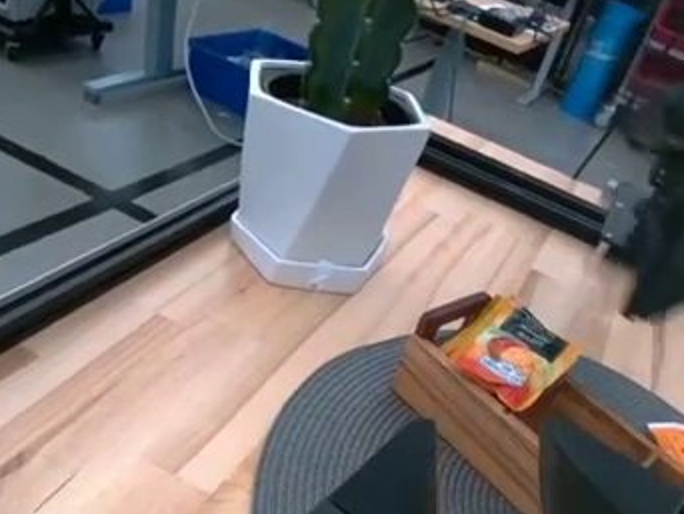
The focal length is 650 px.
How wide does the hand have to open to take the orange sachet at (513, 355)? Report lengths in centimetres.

Around 6.6 cm across.

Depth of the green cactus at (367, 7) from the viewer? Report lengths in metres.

About 0.411 m from the camera.

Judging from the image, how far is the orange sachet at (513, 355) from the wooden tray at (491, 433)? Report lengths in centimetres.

The distance is about 5.5 cm.

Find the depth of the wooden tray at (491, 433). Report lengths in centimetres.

Its depth is about 39.6 cm.

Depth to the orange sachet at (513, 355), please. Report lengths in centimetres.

That's 41.8 cm.

